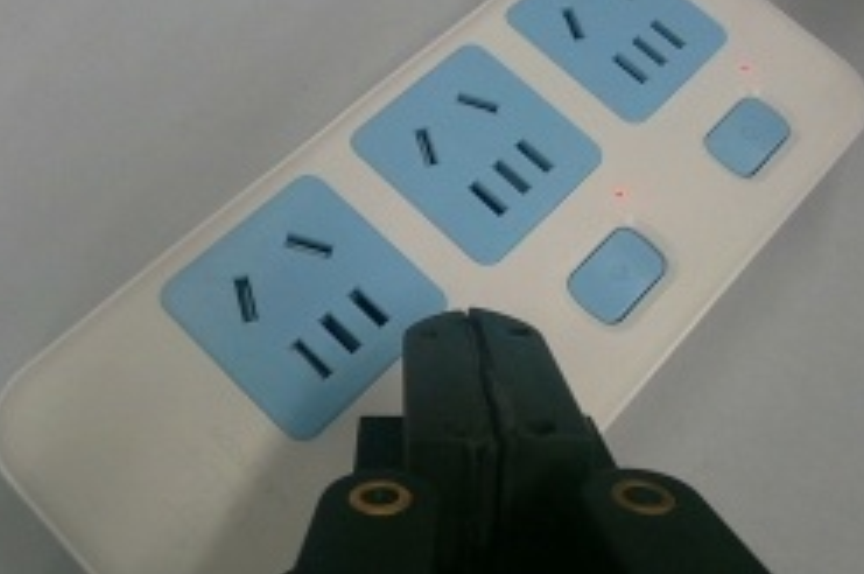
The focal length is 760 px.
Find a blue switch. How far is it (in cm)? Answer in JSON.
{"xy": [753, 131], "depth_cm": 14.3}
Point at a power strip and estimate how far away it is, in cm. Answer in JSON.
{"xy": [561, 176], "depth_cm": 13.5}
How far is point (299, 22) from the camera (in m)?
0.176
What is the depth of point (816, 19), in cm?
19.4
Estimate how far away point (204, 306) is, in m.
0.120
